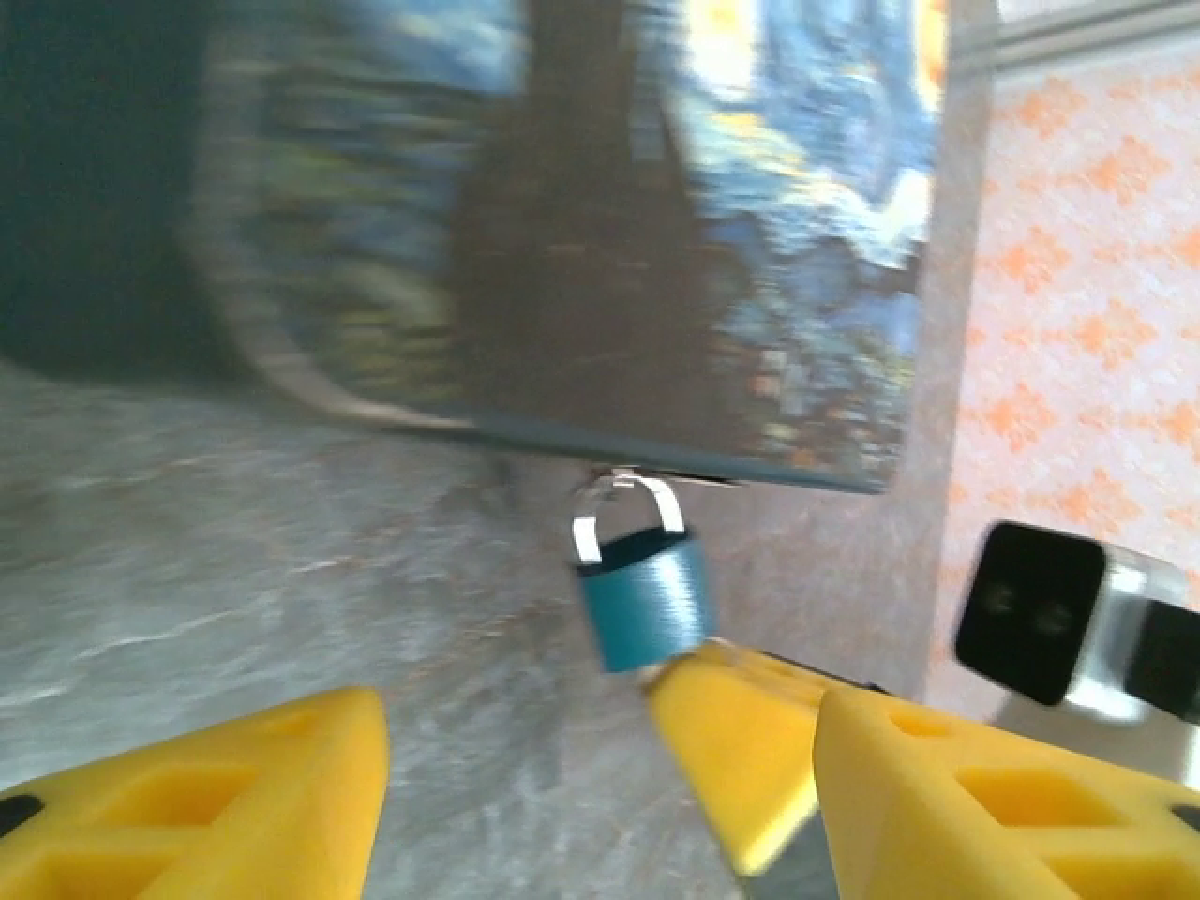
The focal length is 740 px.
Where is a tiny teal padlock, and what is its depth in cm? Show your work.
Position in the image: (644, 582)
Edge pixels: (581, 581), (701, 551)
Size in pixels = √((701 − 581)² + (581 − 551)²) = 124 px
True size ≈ 2.5 cm
Depth = focal length × true size / size in pixels = 740 × 2.5 / 124 = 14.9 cm
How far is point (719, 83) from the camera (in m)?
0.098
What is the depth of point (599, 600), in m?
0.142
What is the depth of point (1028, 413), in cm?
62.8
